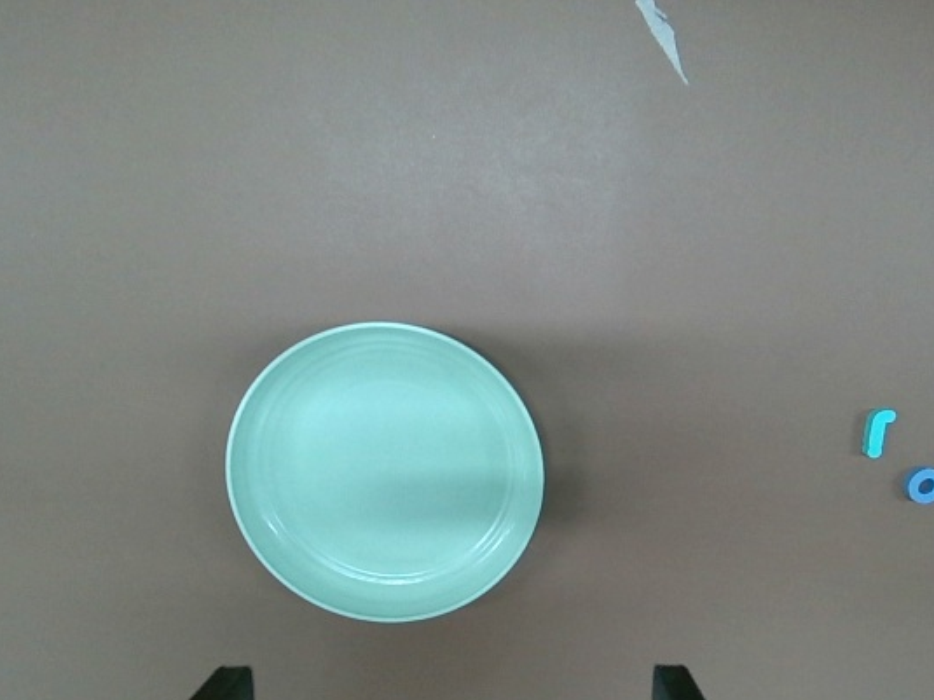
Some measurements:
Question: Give me the depth of the green plate. Reply in plain English.
Answer: The camera's distance to the green plate comes out to 44.1 cm.

Question: check: width of the green plate < 40 cm?
Answer: Yes

